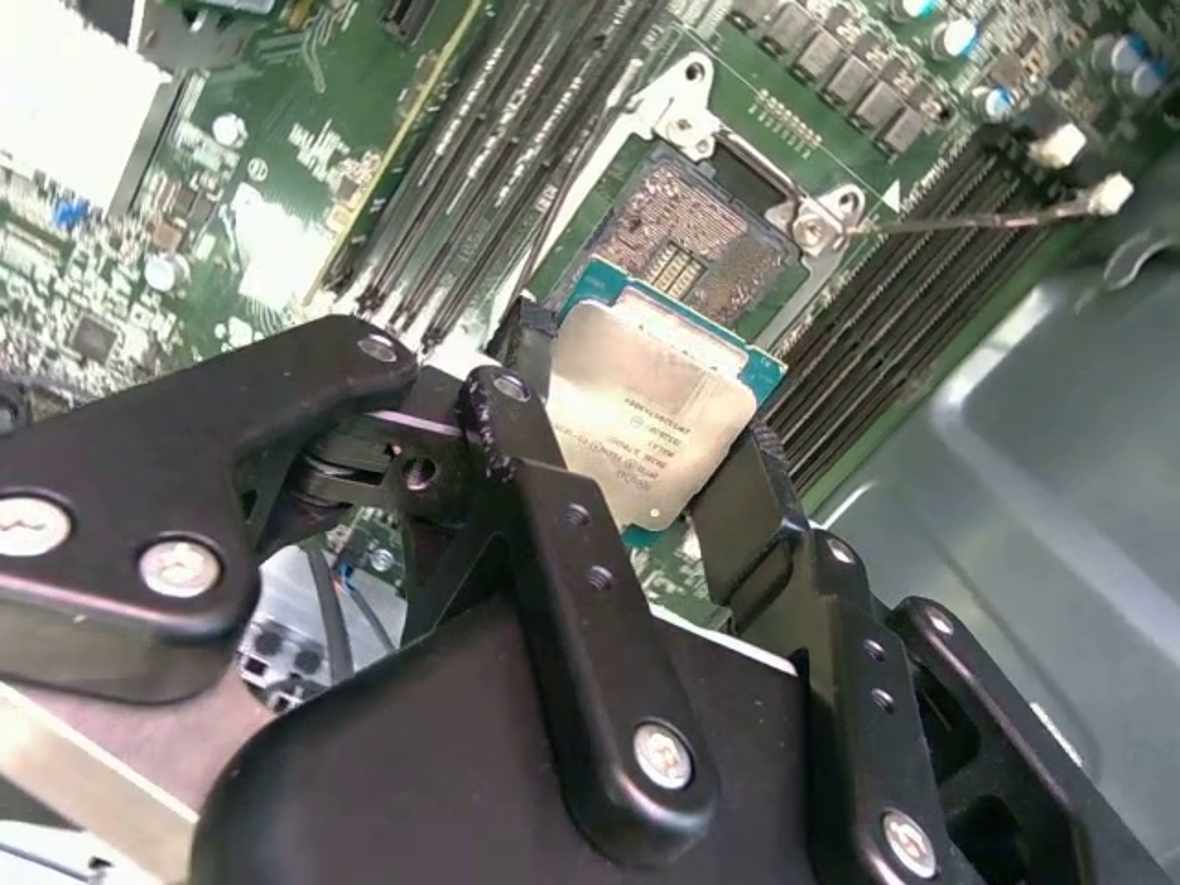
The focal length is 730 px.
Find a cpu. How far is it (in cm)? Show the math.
Pixel: (657, 417)
Edges: (553, 337), (720, 461)
Size in pixels = √((720 - 553)² + (461 - 337)²) = 208 px
True size ≈ 4.4 cm
Depth = focal length · true size / size in pixels = 730 · 4.4 / 208 = 15.4 cm
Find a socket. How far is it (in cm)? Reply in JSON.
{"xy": [710, 233], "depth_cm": 20.6}
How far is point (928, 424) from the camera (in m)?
0.228
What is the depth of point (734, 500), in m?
0.144
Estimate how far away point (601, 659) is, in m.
0.069
